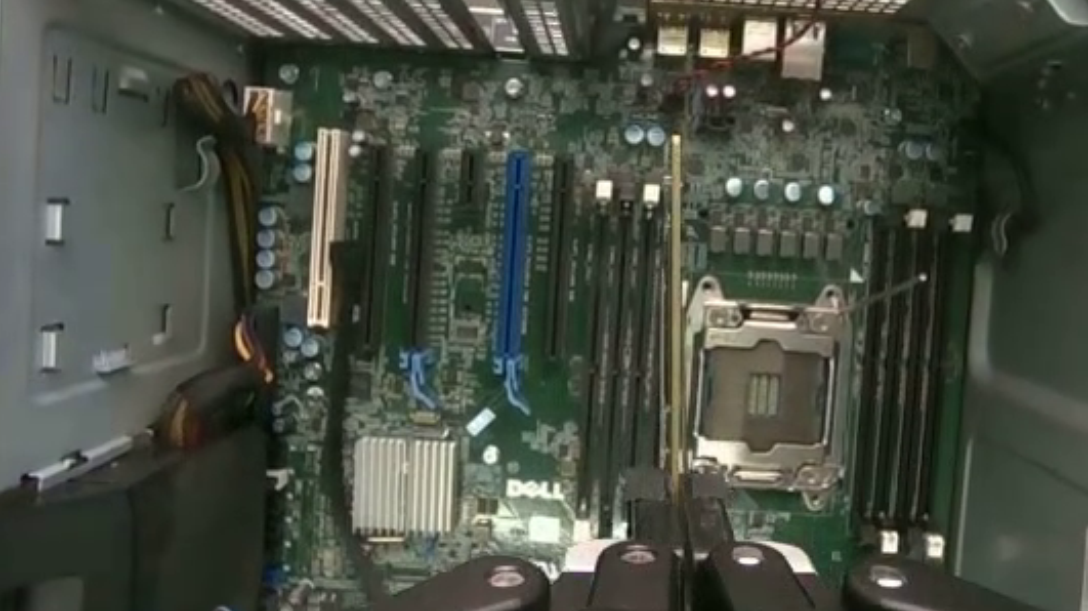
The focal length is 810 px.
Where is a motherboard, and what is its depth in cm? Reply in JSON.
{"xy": [500, 191], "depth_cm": 36.2}
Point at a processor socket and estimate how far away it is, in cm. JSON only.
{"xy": [769, 365], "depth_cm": 36.3}
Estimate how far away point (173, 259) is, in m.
0.307
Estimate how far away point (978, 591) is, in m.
0.098
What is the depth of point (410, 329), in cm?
35.9
